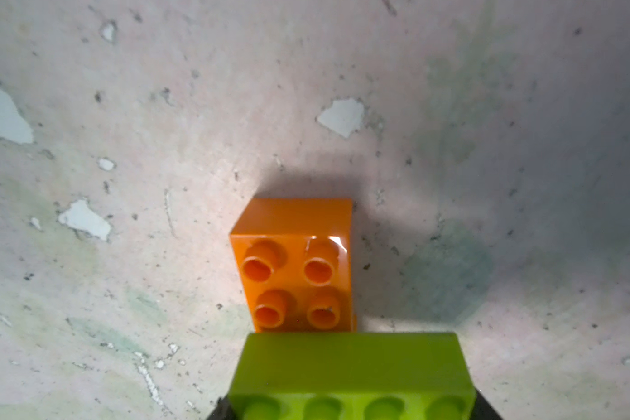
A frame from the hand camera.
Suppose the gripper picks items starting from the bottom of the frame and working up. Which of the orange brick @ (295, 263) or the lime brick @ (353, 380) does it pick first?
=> The lime brick
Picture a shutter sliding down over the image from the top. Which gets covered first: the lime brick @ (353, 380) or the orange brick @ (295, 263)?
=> The orange brick
